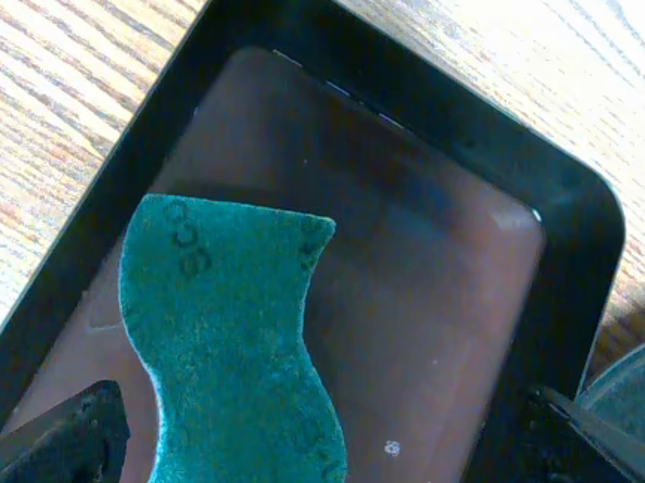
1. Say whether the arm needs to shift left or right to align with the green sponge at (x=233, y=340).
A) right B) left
B)
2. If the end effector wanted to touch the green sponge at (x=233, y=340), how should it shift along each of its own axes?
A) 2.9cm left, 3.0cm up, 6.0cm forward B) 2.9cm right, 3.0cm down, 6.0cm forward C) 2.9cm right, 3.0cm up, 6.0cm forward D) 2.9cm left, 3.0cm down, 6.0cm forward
D)
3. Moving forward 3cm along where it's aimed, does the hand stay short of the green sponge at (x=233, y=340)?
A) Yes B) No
A)
